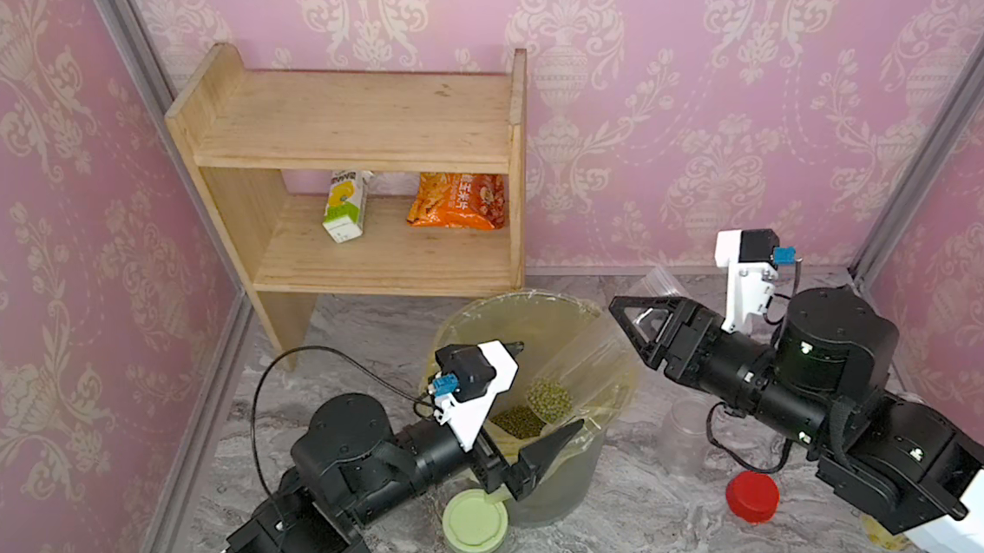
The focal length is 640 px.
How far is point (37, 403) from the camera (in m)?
0.75
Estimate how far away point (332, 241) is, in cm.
96.9
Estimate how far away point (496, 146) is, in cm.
75.8
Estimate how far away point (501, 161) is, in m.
0.75
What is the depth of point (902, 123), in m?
1.02
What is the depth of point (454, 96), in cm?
84.1
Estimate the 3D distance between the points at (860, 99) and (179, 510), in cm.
120.1
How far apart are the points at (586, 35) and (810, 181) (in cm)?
47.8
